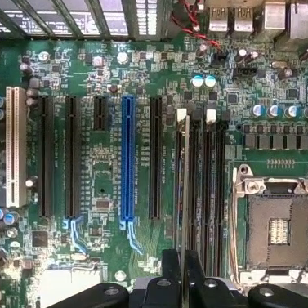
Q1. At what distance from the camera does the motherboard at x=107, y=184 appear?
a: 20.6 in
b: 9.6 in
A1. b

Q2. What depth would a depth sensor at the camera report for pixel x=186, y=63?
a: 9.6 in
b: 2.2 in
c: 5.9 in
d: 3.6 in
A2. a

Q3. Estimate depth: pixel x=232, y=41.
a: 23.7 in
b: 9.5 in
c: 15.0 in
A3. b

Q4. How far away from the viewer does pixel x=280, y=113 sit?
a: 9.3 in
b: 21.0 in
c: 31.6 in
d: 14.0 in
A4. a

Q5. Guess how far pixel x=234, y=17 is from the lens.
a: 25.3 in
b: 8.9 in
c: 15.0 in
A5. b

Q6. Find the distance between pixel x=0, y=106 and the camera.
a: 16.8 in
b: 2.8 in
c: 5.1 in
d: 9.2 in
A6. d

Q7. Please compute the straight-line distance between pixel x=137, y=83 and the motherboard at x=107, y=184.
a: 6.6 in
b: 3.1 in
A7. b

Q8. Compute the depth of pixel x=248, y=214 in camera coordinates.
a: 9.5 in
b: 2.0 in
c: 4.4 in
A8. a

